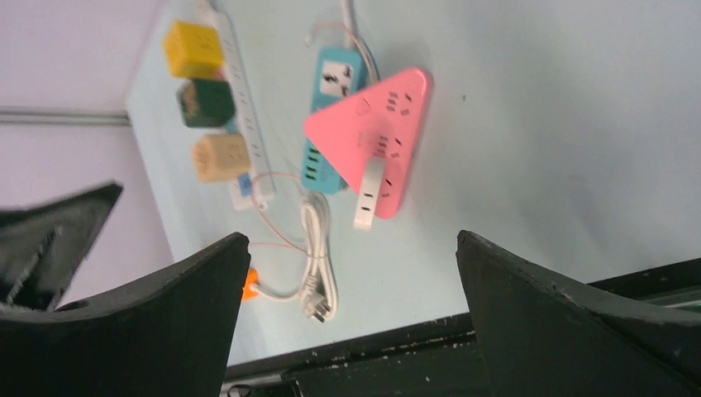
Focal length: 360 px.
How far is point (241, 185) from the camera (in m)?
0.530
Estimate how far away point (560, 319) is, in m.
0.075
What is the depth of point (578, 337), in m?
0.069
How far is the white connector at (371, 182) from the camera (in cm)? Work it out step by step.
Real span: about 6.6 cm
Edge pixels: (361, 229), (377, 156)
Span in pixels = sqrt((377 - 361)^2 + (229 - 156)^2) = 75 px
Distance from the camera = focal length * real span / span in pixels = 360 * 6.6 / 75 = 31.7 cm
